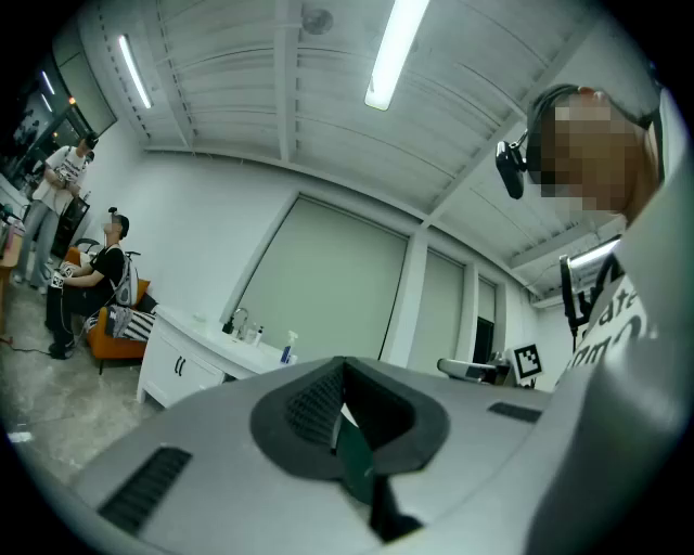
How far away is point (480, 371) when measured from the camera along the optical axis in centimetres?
21.4

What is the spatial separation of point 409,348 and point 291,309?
1.257 meters

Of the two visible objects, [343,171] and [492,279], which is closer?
[343,171]

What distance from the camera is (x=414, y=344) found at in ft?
5.659

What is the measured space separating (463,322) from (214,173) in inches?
157.15

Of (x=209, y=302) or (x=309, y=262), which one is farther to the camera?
(x=309, y=262)

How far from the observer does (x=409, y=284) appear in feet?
5.715

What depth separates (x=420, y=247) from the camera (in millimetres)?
1930

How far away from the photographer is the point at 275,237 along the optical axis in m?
1.766

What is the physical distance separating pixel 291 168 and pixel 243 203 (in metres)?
0.721

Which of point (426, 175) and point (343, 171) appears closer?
point (426, 175)

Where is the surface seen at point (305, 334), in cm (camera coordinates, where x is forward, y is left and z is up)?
(154.1, 39.2, -55.8)

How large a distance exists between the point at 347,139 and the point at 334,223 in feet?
3.220

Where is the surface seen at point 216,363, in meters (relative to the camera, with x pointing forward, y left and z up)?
(0.766, 0.772, -0.516)

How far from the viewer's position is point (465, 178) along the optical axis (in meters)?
1.229

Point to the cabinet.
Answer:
[184,363]

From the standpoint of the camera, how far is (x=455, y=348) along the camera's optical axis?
5.937ft

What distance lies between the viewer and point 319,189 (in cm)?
187.9
